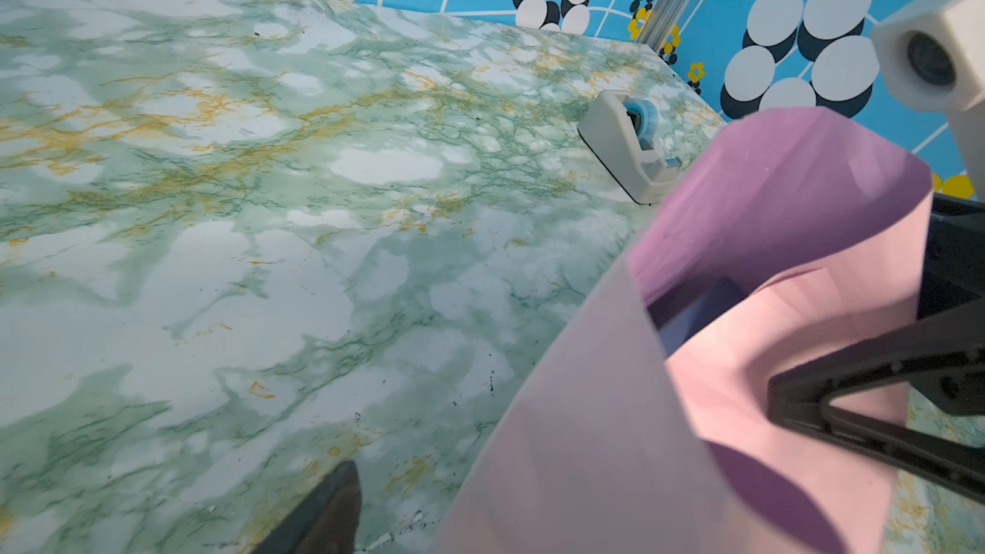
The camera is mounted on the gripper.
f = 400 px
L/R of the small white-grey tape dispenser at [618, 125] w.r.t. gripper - Right
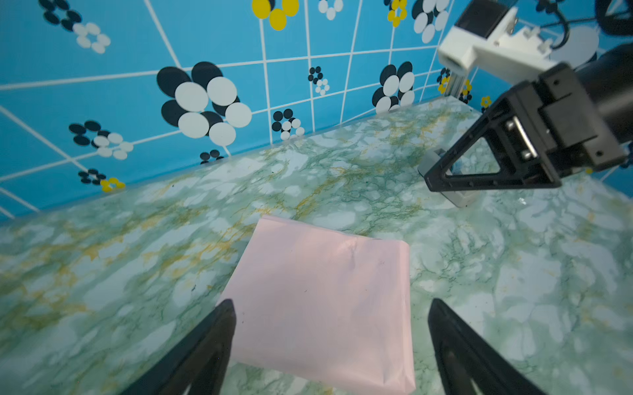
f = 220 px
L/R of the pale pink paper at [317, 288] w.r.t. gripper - Left
